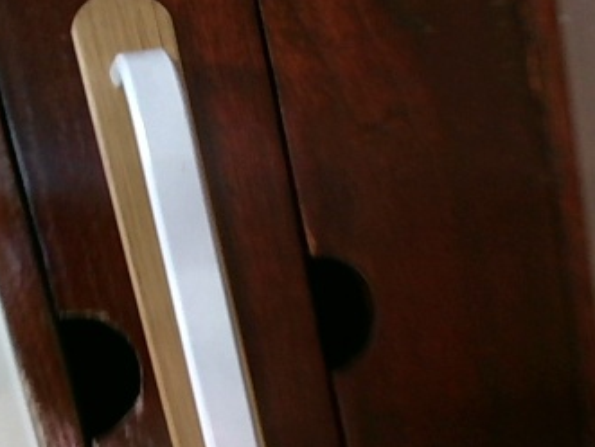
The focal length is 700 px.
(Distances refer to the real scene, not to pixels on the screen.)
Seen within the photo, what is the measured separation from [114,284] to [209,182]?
42 millimetres

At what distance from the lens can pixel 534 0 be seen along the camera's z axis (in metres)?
0.25

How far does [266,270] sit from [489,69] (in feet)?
0.34

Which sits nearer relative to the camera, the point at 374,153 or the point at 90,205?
the point at 90,205

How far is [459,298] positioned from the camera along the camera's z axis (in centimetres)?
24.3

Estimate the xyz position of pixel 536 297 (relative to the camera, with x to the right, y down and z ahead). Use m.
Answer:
(0.087, 0.027, 0.253)

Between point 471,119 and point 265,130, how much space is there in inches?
2.86

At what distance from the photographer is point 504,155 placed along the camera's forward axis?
0.25 m

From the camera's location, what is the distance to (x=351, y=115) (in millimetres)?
229

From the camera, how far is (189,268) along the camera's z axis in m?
0.18

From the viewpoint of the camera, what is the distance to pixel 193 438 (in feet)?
0.70

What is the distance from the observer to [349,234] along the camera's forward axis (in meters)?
0.23

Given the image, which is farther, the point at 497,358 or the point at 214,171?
the point at 497,358

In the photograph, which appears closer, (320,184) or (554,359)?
(320,184)

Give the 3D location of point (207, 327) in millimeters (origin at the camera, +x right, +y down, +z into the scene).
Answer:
(-24, 28, 187)

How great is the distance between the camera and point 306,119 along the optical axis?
0.736ft

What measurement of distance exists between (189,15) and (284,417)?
0.423ft

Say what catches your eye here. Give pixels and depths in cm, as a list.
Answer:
- pale wood strip [121,194]: 20.6 cm
